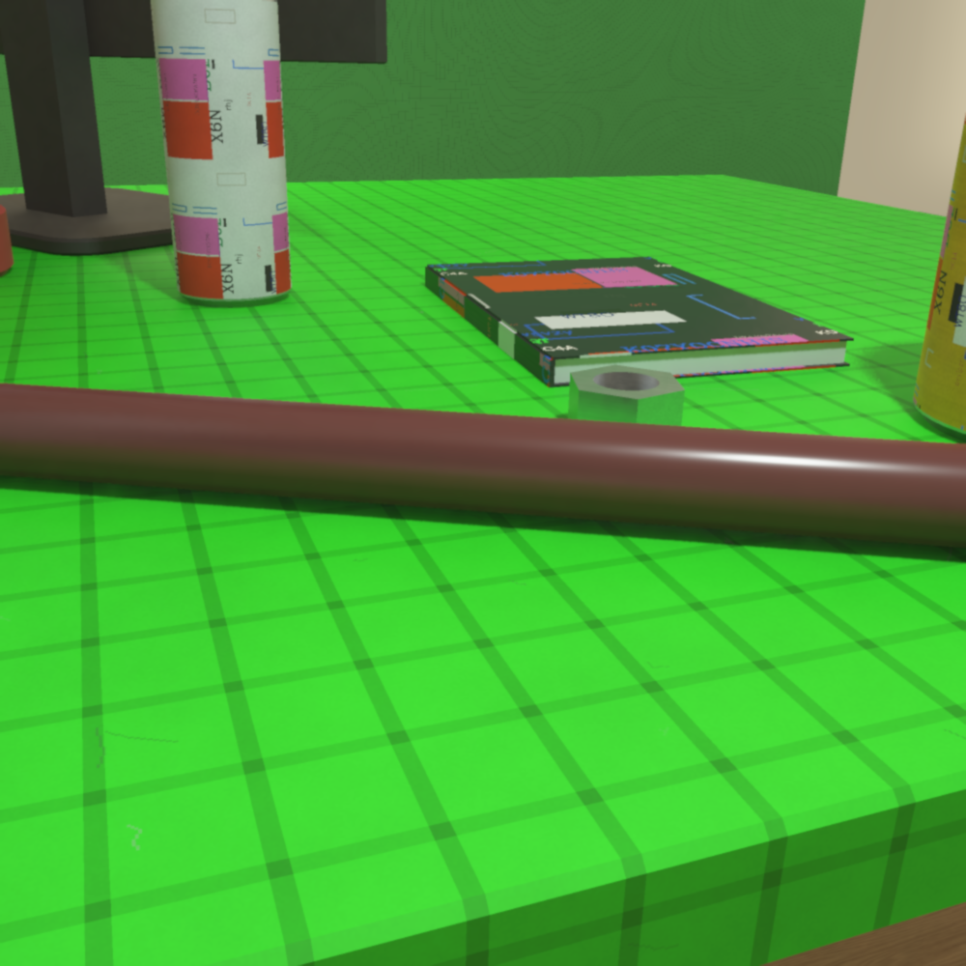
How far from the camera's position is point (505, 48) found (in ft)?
12.117

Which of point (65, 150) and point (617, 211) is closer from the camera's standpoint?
point (65, 150)

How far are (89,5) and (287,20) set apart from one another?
0.576 feet

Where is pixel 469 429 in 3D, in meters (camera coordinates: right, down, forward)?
(-0.003, -0.013, 0.252)

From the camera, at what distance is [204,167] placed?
448 mm

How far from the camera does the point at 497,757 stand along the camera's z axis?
172 millimetres

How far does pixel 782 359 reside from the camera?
0.394 metres

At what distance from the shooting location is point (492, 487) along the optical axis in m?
0.250

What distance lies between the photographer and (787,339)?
1.293 feet

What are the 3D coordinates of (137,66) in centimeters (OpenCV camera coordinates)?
(-100.4, -121.2, 300.8)

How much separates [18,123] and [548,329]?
45.3 cm

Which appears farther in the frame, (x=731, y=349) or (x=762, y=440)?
(x=731, y=349)

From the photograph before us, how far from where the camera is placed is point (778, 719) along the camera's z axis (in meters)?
0.183

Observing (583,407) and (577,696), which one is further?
(583,407)

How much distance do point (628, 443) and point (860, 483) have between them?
0.054 metres

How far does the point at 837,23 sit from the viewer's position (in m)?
4.626

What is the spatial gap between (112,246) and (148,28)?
0.131 m
